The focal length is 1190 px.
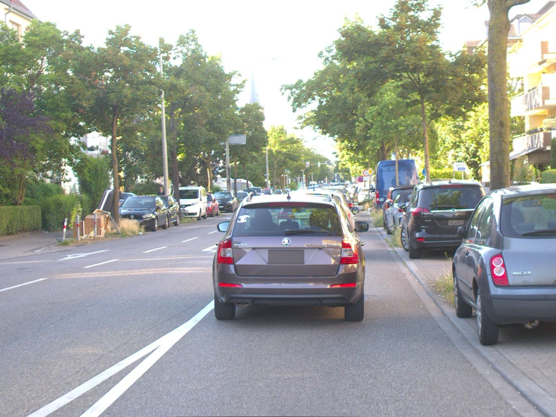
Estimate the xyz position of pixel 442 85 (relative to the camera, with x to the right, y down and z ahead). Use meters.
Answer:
(4.40, -3.25, 31.79)

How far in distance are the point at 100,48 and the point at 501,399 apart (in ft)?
124

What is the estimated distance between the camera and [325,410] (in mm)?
8395

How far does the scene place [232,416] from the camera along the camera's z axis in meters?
8.13

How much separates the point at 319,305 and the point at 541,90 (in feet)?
221

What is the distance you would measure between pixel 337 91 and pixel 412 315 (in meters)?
52.9

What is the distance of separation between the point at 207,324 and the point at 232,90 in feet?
173

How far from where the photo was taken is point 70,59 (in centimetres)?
4742

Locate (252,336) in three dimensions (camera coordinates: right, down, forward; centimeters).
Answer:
(-26, 133, 1243)

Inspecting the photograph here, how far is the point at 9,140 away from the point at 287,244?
87.0 ft

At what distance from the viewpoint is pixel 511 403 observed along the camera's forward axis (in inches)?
348

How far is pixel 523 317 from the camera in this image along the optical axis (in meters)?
11.1

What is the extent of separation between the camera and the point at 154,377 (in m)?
9.74

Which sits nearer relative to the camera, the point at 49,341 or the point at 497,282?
the point at 497,282

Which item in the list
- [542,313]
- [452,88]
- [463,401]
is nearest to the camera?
[463,401]

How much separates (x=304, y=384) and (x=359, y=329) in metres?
3.72

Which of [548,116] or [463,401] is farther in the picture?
[548,116]

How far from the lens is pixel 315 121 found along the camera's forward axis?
76.5 m

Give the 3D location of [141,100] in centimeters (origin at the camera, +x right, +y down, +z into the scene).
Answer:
(-506, -398, 4419)

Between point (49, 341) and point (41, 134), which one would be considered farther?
point (41, 134)

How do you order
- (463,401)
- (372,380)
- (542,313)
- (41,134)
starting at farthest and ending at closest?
(41,134) > (542,313) > (372,380) > (463,401)

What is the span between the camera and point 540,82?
7844 cm

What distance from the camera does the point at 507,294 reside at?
11058 mm
